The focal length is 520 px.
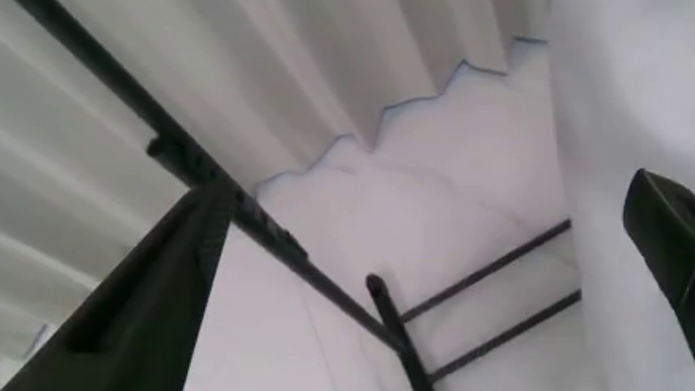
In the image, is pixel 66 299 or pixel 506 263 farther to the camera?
pixel 66 299

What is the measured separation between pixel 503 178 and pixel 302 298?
1.788 feet

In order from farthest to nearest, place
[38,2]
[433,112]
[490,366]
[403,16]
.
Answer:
1. [433,112]
2. [403,16]
3. [490,366]
4. [38,2]

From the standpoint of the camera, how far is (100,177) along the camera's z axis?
3.999ft

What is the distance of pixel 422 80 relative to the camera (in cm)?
130.9

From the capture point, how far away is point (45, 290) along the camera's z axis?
1.362 m

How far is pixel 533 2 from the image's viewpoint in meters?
1.227

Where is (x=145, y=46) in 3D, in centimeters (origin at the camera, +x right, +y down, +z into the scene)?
(-40.0, -29.9, 106.1)

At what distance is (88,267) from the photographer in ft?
4.400

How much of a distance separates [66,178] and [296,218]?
1.738ft

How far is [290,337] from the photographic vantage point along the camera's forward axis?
118.1 cm

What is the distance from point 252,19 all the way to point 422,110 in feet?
1.662

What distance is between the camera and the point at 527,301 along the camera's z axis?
39.26 inches

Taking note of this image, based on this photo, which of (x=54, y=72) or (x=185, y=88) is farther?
(x=185, y=88)

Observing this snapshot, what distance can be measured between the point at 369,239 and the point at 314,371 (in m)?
0.324

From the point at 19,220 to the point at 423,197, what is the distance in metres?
0.918

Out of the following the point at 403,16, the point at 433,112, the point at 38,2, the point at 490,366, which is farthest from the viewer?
the point at 433,112

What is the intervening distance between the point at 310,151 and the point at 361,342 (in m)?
0.534

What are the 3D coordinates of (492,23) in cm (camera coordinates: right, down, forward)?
(34.8, -41.2, 119.6)

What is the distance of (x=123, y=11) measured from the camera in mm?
996

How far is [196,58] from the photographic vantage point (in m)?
1.096

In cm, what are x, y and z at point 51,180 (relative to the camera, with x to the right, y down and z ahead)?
(-65.6, -3.4, 119.3)
